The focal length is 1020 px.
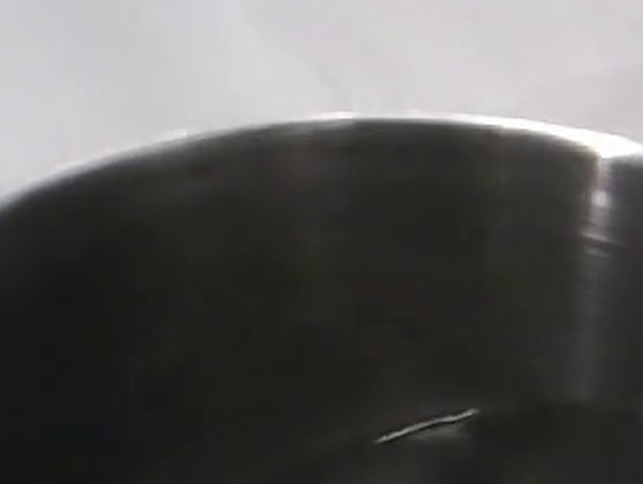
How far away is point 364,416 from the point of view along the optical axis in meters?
0.147

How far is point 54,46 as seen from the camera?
361 millimetres

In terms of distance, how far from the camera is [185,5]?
392mm

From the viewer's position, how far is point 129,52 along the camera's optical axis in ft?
1.241

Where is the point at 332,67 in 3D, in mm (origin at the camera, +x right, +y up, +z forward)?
(5, 73, 433)

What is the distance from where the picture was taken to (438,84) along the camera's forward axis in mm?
472

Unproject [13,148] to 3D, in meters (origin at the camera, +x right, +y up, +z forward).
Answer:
(-0.102, 0.031, 0.350)

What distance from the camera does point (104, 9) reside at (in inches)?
14.67

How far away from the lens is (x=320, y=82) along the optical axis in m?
0.429

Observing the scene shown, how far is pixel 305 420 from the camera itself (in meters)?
0.146

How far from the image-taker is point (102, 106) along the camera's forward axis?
371mm

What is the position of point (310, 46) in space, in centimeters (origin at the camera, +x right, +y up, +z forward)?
(-0.4, 8.0, 42.6)
